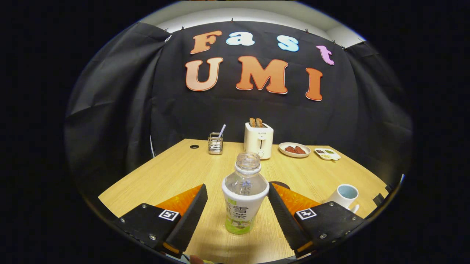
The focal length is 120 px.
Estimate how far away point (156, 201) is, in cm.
23.6
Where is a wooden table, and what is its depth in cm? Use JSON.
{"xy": [176, 172], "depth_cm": 40.4}
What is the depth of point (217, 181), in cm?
38.2
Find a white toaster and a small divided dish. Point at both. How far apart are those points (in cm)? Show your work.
White toaster: pixel (259, 140), depth ≈ 52.3 cm
Small divided dish: pixel (328, 154), depth ≈ 58.1 cm
Gap in the image plane ≈ 46.7 cm
Depth gap = 58.1 - 52.3 = 5.8 cm
Distance = sqrt(gap in the image plane^2 + depth gap^2) = sqrt(46.7^2 + 5.8^2) = 47.1 cm
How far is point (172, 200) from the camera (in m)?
0.093
